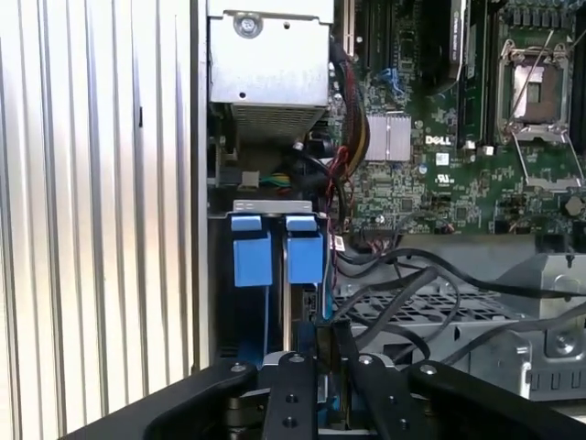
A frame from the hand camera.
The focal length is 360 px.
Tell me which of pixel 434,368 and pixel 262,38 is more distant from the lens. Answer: pixel 262,38
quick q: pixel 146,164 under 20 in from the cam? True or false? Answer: true
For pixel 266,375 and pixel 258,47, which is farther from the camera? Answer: pixel 258,47
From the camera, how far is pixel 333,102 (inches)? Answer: 13.4 in
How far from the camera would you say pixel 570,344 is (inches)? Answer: 11.8 in
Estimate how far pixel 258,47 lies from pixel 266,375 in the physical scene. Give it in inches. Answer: 6.3 in
